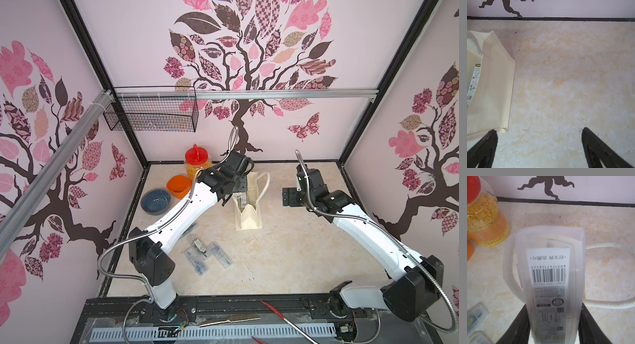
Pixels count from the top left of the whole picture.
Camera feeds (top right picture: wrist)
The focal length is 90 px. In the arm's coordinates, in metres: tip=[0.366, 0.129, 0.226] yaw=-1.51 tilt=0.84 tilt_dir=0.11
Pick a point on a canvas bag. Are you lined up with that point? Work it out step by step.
Canvas bag: pixel (495, 87)
Where the gripper would land, going straight down: (544, 126)
Gap right in the picture ≈ -0.129 m
Gap up in the picture ≈ 0.092 m
Picture right, in the arm's axes = (cos(yaw), sin(yaw)) = (cos(-1.51), sin(-1.51)) = (0.061, -0.998)
Picture up, in the arm's axes = (-sin(yaw), cos(yaw)) = (0.998, 0.061)
Move = gap right × picture right + gap up × picture up = -0.129 × (0.061, -0.998) + 0.092 × (0.998, 0.061) = (0.084, 0.134) m
New position = tip + move = (0.366, 0.129) + (0.084, 0.134) = (0.450, 0.263) m
Length of the move = √(0.084² + 0.134²) = 0.158 m
Lined up (within 0.02 m)? 0.158 ≥ 0.02, so no
